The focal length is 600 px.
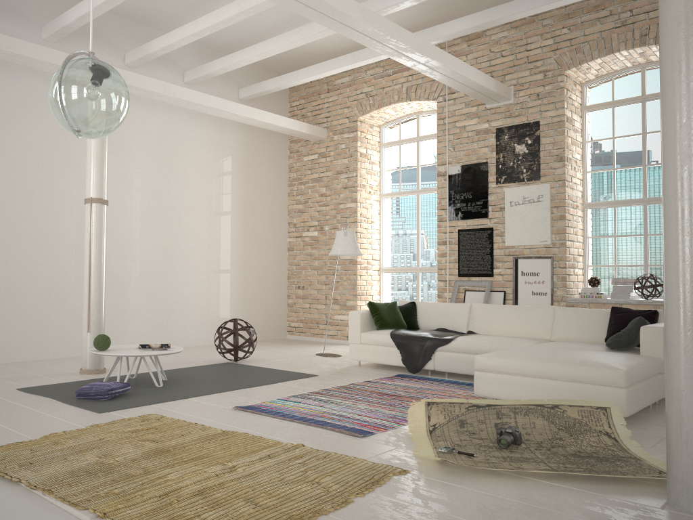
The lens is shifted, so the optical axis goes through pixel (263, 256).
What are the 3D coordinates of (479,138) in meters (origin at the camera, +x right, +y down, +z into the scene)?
(3.03, -1.66, 8.46)

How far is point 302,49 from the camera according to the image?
9.75 m

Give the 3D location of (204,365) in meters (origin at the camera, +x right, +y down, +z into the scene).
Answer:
(-0.71, 1.30, 7.18)

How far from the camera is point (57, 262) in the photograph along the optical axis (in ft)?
25.8

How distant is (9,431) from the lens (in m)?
4.04

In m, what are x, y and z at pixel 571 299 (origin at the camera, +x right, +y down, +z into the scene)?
(3.83, 0.53, 7.51)

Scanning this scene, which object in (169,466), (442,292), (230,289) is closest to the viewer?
(169,466)

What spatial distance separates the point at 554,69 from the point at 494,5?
48.4 inches

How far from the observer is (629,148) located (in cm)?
776

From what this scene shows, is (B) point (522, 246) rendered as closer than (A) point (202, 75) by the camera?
Yes

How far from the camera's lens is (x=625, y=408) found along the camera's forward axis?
429cm

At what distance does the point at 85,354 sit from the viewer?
6.54 meters

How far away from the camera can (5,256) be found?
7.38 meters

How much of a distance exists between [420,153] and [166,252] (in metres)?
4.42

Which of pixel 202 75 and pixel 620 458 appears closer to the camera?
pixel 620 458

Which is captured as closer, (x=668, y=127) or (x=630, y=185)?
(x=668, y=127)

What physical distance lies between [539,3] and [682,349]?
526 centimetres

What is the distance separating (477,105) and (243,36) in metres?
3.63

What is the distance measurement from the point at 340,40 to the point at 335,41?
97 mm

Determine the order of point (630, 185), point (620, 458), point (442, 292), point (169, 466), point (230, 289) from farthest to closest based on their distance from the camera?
point (230, 289) → point (442, 292) → point (630, 185) → point (620, 458) → point (169, 466)

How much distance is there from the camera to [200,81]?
9.32m

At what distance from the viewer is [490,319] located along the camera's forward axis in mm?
6864

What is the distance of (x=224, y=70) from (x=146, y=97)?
4.36 feet
